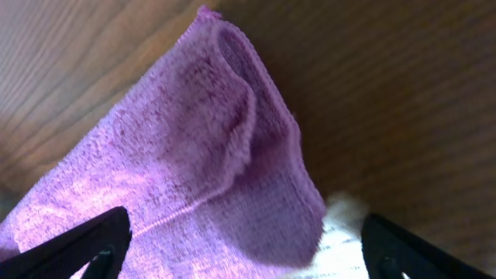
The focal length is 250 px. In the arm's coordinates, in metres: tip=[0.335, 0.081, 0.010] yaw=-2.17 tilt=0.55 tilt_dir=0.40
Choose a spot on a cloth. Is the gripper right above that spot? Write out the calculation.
Cloth: pixel (188, 157)
Going straight down, the gripper lands at: (251, 224)
Gap right in the picture ~ -0.029 m
Gap up in the picture ~ 0.024 m
Picture right, in the arm's axes = (cos(yaw), sin(yaw)) = (cos(-2.17), sin(-2.17)) = (-0.564, -0.826)
Picture up, in the arm's axes = (-sin(yaw), cos(yaw)) = (0.826, -0.564)
Move = gap right * picture right + gap up * picture up = -0.029 * (-0.564, -0.826) + 0.024 * (0.826, -0.564) = (0.036, 0.010) m
Goal = tip + move = (0.335, 0.081) + (0.036, 0.010) = (0.371, 0.091) m
Length of the move = sqrt(0.036**2 + 0.010**2) = 0.037 m
Lined up (within 0.02 m)? 0.037 >= 0.02, so no
